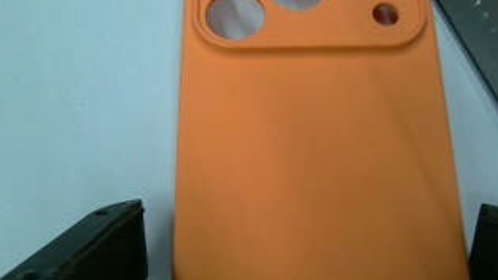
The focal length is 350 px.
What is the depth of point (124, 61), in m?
0.111
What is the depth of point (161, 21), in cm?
11.4
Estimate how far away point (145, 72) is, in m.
0.110
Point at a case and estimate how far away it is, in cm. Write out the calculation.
Position in the image: (309, 156)
Endpoints: (177, 187), (457, 187)
Apparent size = 457 − 177 = 280 px
True size ≈ 7.3 cm
Depth = focal length × true size ÷ apparent size = 350 × 7.3 ÷ 280 = 9.1 cm
